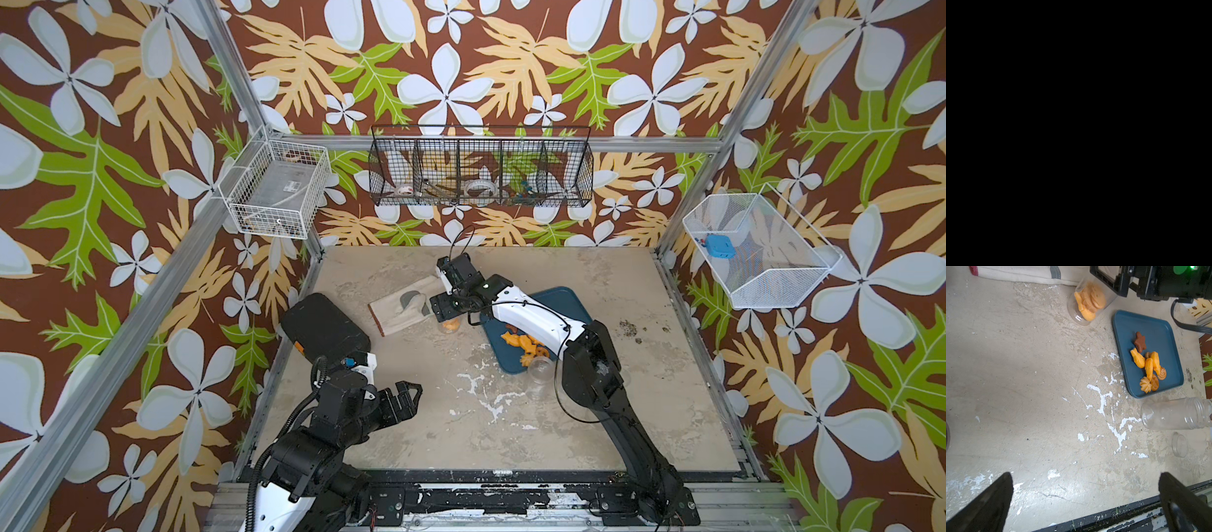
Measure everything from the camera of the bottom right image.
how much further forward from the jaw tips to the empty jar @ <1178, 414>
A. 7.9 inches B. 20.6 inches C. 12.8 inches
A
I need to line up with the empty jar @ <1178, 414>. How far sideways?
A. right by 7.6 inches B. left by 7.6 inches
A
